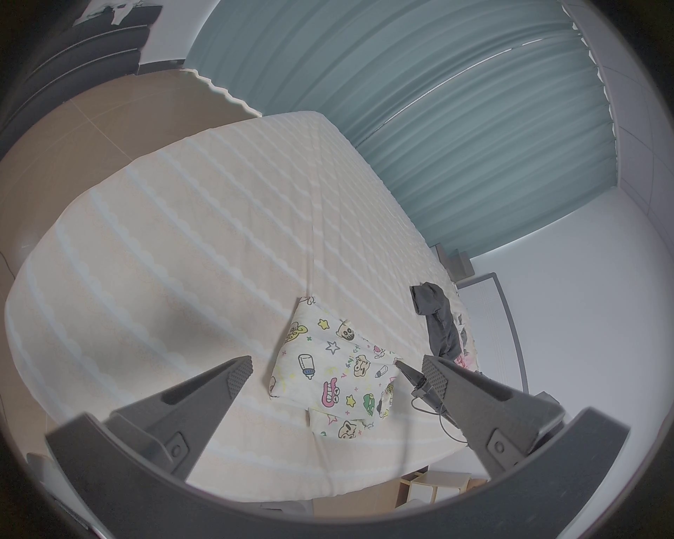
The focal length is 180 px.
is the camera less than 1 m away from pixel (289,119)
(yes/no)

Yes

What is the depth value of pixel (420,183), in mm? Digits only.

1326

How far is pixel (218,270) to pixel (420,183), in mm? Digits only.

1553

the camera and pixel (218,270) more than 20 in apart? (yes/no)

No

